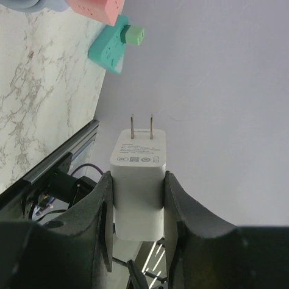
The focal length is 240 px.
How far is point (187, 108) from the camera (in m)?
0.74
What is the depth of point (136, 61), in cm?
71.2
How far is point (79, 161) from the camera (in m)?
0.77
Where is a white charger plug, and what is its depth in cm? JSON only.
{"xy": [138, 176], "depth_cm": 13.0}
